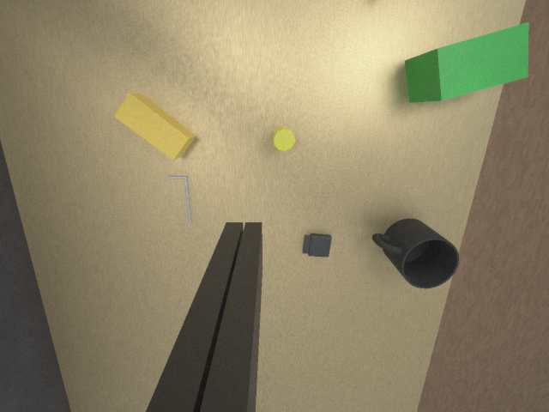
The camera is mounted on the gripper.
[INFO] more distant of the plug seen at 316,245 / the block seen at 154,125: the plug
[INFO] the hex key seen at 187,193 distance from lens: 45.8 cm
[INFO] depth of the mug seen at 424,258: 49.2 cm
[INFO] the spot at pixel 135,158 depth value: 44.4 cm
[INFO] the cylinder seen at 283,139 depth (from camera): 39.1 cm
